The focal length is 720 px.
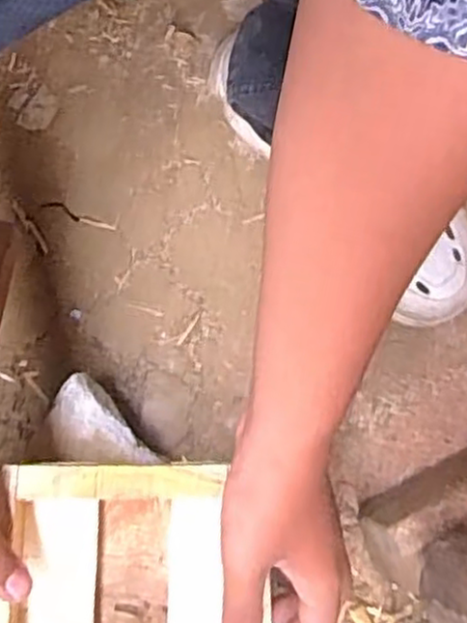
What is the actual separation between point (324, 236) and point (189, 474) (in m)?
0.194

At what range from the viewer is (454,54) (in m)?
0.237

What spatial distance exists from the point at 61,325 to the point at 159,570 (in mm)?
214

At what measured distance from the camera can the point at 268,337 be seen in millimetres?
354

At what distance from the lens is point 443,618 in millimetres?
380

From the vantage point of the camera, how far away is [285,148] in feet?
0.968

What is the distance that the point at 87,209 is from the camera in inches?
23.62

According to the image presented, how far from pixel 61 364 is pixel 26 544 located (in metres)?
0.169

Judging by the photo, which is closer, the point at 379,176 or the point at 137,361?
the point at 379,176

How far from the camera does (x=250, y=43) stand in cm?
51.7

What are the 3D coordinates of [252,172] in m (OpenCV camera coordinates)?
(0.016, -0.120, 0.613)

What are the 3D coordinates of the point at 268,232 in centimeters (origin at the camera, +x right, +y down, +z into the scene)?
(1.6, -3.7, 33.2)

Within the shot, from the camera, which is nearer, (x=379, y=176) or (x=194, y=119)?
(x=379, y=176)

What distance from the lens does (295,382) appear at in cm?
35.1

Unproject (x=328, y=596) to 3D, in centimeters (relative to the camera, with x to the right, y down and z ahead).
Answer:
(5.2, 15.7, 41.9)

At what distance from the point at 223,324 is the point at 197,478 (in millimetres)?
187

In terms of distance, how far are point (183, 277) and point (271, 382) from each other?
251mm

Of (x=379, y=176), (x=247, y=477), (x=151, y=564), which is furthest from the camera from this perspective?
(x=151, y=564)

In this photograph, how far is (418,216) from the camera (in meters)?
0.284

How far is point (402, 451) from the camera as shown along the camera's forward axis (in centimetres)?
59.4

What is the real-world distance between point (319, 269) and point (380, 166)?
0.183 feet

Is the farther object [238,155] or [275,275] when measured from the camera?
[238,155]

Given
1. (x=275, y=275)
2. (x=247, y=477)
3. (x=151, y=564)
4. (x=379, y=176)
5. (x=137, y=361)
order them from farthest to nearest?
(x=137, y=361), (x=151, y=564), (x=247, y=477), (x=275, y=275), (x=379, y=176)
